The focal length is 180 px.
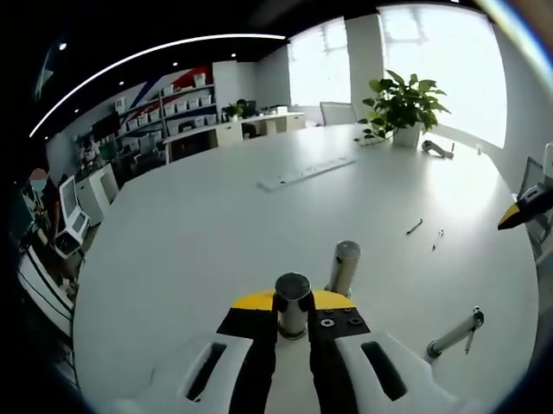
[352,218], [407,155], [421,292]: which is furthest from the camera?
[407,155]

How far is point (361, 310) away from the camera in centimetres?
14.4

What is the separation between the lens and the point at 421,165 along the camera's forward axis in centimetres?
46.7

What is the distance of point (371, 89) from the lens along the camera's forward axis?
646mm

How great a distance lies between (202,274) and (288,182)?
0.257m

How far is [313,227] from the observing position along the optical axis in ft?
0.837

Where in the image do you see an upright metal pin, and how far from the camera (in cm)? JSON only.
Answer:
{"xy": [292, 295], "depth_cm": 9.6}

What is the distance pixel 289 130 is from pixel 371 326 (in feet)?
10.239

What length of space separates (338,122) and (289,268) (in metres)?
1.599

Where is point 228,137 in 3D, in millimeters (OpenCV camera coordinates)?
(-883, -1084, 2428)

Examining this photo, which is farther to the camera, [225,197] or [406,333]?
[225,197]

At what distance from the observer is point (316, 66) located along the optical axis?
2671mm

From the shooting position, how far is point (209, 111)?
392.8 cm

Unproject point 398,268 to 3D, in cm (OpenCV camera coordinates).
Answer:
(12.7, 6.7, 17.7)

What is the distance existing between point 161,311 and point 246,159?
0.500m

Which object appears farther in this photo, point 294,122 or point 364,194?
point 294,122

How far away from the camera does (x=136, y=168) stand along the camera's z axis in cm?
307.9

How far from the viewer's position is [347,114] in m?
1.503
